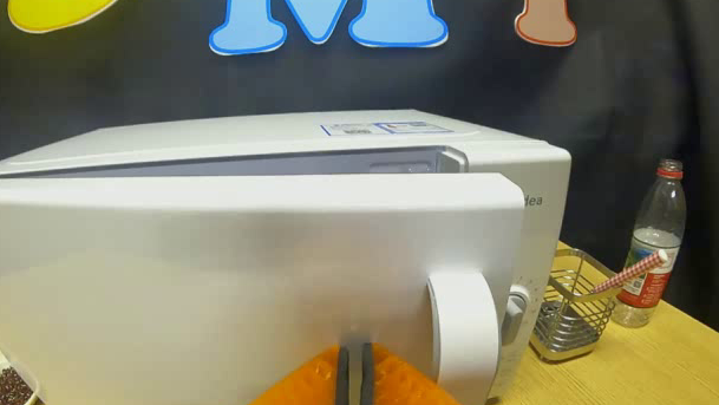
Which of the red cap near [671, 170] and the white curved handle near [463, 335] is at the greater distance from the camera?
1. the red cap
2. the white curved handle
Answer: 1
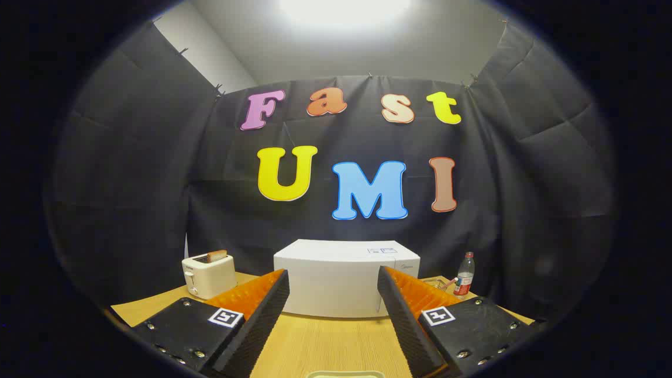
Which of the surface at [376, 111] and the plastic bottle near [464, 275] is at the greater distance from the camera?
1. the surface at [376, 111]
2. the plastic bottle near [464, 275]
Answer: 1
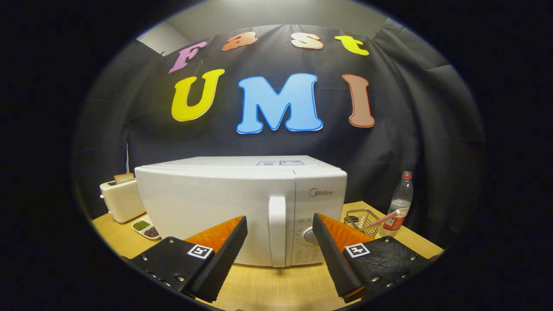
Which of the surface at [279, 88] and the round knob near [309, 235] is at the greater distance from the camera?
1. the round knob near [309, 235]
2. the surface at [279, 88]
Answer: 2
